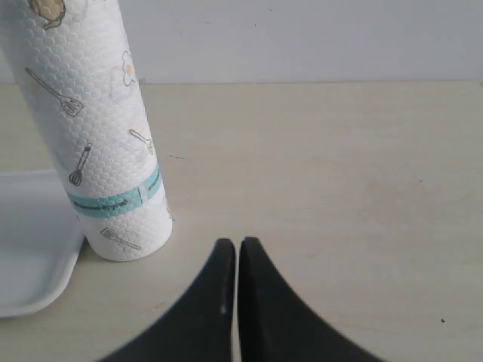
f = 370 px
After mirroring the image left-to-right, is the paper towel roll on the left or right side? Right.
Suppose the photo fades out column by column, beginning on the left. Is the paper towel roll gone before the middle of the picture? Yes.
